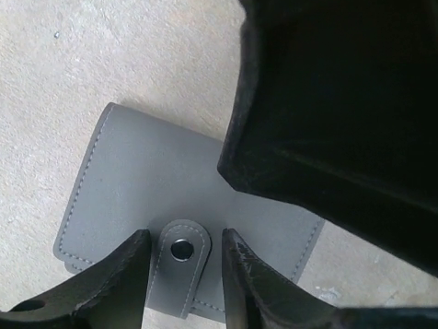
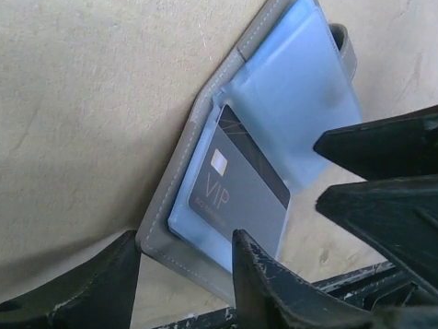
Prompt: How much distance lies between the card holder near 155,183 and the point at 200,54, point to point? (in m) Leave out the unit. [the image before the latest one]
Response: 0.061

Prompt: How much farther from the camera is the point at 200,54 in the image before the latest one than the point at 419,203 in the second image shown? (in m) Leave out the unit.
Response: 0.029

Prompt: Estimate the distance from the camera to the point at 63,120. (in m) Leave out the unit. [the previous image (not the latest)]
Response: 0.161

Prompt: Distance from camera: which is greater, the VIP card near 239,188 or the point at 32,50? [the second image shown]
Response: VIP card near 239,188

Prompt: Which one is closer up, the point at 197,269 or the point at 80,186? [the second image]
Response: point at 80,186

